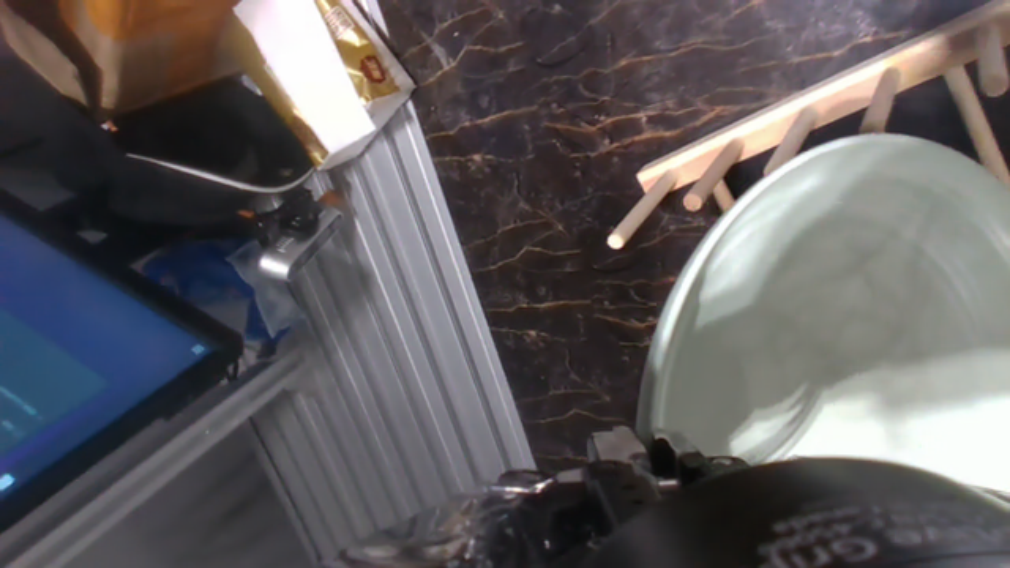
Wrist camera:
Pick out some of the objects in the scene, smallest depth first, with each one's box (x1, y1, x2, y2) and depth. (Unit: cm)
1. wooden dish rack: [608, 0, 1010, 249], 32.5 cm
2. computer monitor: [0, 192, 241, 532], 44.3 cm
3. cardboard box: [0, 0, 240, 114], 48.2 cm

